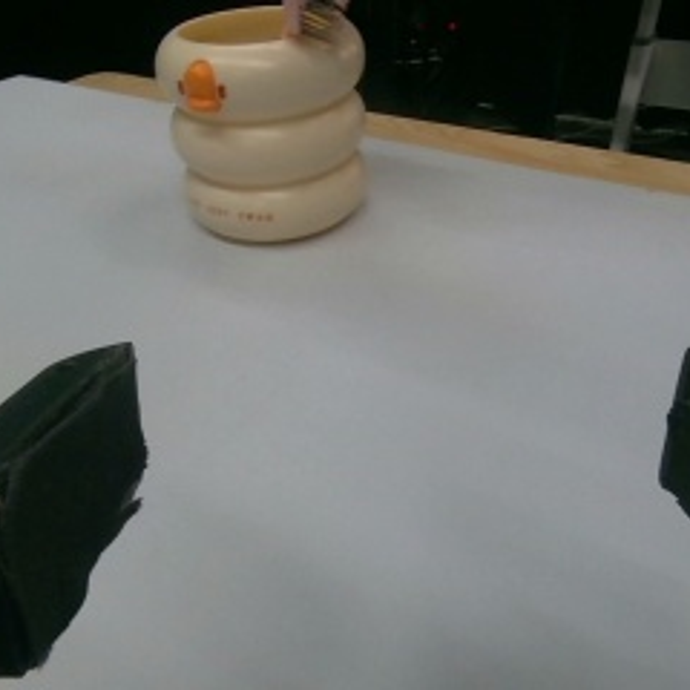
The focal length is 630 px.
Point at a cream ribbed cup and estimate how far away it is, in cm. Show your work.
Position in the image: (268, 107)
Edges: (173, 123), (360, 123)
Apparent size = 360 − 173 = 187 px
Actual size ≈ 9.2 cm
Depth = focal length × actual size / apparent size = 630 × 9.2 / 187 = 31.0 cm
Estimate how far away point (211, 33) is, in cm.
32.5
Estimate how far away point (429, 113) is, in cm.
192.9
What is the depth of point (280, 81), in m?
0.28
